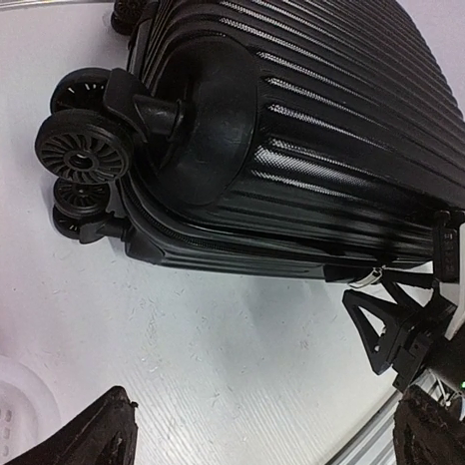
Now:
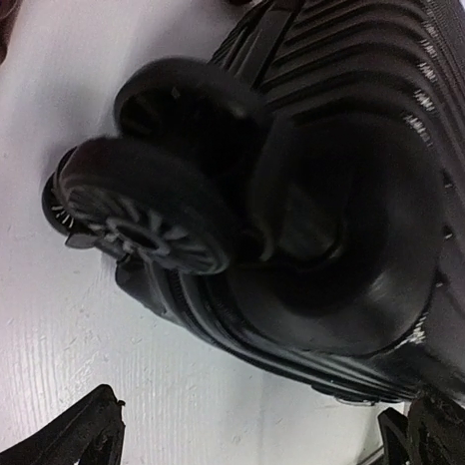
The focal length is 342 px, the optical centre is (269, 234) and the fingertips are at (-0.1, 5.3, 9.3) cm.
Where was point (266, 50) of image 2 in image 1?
[142, 48]
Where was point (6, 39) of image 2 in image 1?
out of view
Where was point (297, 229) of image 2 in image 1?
[155, 118]
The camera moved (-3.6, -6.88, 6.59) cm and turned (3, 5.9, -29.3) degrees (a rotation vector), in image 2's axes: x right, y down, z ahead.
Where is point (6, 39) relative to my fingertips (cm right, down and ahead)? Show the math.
Match in image 1: out of view, so can't triangulate
Depth by eye ~ 13.9 cm
Right of the camera ~ -15.8 cm
Down from the camera ~ -11.7 cm
Offset = (right, down, depth) - fingertips = (-15.8, -11.7, 13.9) - (-0.1, 5.3, 9.3) = (-15.7, -17.0, 4.6) cm
Would the fingertips close on that exact spot? no
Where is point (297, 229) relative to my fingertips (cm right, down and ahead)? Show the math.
Match in image 1: (155, 118)
Lens distortion: too large to triangulate
Depth by eye ~ 8.7 cm
Right of the camera = (x - centre x) * depth / focal length = (297 - 269) * 8.7 / 342 = 0.7 cm
Down from the camera = (y - centre y) * depth / focal length = (229 - 234) * 8.7 / 342 = -0.1 cm
Offset = (right, down, depth) - fingertips = (0.7, -0.1, 8.7) - (-0.1, 5.3, 9.3) = (0.8, -5.4, -0.6) cm
Would the fingertips close on that exact spot? no
